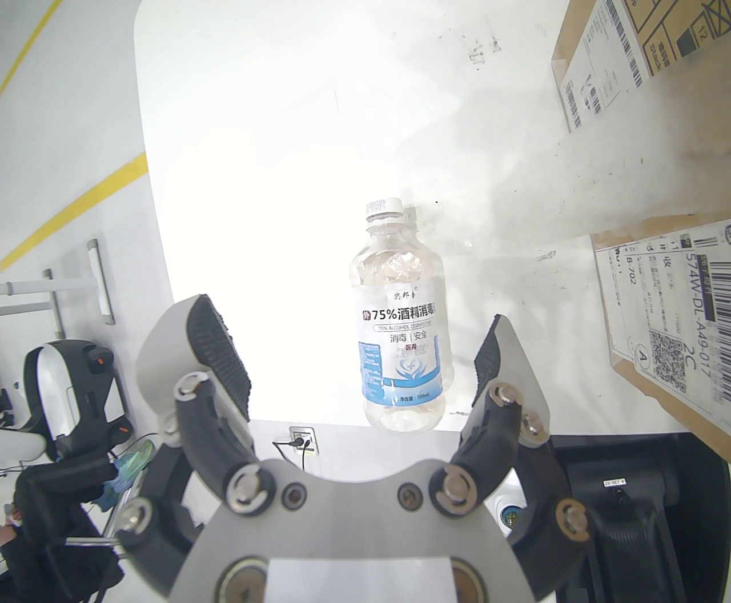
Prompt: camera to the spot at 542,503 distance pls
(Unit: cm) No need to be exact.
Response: 7

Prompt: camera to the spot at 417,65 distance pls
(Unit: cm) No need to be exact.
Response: 22

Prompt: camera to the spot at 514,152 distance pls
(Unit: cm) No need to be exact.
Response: 20

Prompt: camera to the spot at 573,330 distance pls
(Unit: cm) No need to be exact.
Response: 20

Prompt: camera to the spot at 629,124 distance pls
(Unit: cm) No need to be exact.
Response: 12

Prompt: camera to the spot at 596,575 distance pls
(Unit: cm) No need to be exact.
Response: 46

